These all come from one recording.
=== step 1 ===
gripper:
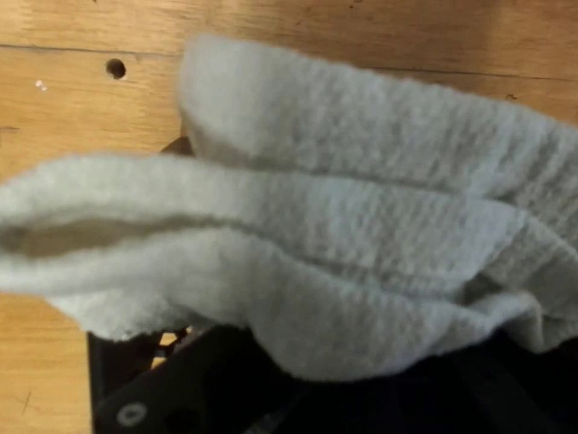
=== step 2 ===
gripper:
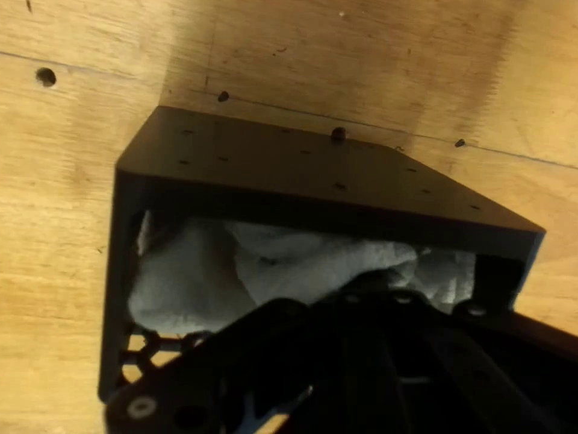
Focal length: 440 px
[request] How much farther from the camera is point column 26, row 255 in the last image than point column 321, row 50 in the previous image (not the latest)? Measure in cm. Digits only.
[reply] 3.4
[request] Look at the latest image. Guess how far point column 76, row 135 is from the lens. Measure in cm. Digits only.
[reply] 23.3
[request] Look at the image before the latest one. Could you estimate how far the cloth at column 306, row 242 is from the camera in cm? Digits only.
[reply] 7.8
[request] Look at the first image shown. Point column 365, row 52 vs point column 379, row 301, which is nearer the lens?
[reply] point column 379, row 301
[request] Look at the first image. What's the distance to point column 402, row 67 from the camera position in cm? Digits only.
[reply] 22.1
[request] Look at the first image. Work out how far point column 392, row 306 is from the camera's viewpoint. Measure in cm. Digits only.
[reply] 7.9
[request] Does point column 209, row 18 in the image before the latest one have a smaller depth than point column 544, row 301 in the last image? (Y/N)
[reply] Y.
